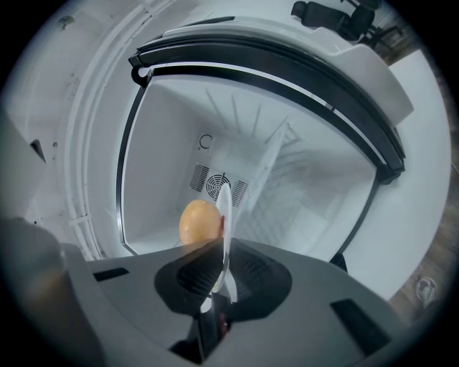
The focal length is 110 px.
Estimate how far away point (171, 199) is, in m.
0.34
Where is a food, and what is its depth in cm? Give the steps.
Pixel: (201, 221)
Edges: (179, 224), (221, 216)
Size in pixels = √((221 − 179)² + (224 − 216)²) = 43 px
Physical size ≈ 6.0 cm
Distance from the camera = focal length × physical size ÷ size in pixels = 110 × 6.0 ÷ 43 = 15.3 cm
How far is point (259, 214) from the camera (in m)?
0.34
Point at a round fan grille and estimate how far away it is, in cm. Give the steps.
Pixel: (216, 181)
Edges: (209, 193), (224, 175)
Size in pixels = √((224 − 209)² + (193 − 175)²) = 23 px
Physical size ≈ 7.9 cm
Distance from the camera = focal length × physical size ÷ size in pixels = 110 × 7.9 ÷ 23 = 37.8 cm
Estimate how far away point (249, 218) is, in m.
0.35
